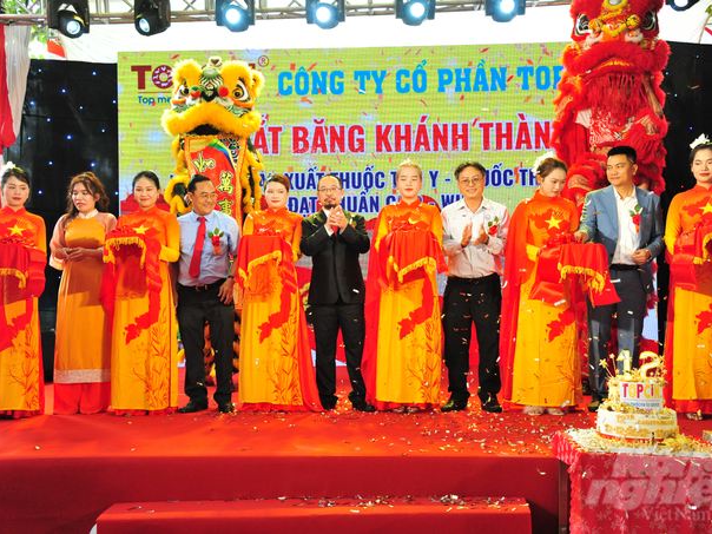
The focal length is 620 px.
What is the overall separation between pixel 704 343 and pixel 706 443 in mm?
1135

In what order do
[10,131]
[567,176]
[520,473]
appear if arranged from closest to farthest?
[520,473]
[567,176]
[10,131]

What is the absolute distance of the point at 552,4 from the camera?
214 inches

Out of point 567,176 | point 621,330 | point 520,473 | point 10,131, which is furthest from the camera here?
point 10,131

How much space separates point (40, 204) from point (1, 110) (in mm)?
1156

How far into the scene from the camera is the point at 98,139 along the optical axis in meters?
6.39

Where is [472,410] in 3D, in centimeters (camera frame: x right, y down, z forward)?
(71, 88, 382)

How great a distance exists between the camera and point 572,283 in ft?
12.3

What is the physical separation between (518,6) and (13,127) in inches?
177

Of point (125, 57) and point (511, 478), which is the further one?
point (125, 57)

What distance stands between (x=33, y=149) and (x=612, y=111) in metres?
5.36

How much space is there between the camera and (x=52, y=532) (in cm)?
286

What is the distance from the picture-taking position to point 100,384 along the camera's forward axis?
4028 millimetres

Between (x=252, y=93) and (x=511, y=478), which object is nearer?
(x=511, y=478)

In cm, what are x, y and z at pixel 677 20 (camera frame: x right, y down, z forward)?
(309, -237, 598)

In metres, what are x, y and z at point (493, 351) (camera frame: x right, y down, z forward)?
(0.85, 0.53, 3.87)

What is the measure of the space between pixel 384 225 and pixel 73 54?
4458 millimetres

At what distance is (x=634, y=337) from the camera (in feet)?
12.2

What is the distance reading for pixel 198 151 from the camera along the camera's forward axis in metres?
4.88

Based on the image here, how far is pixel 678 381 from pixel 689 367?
0.10 meters

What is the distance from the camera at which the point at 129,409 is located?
3858 millimetres

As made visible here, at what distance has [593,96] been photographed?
435 centimetres

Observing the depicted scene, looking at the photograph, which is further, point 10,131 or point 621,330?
point 10,131
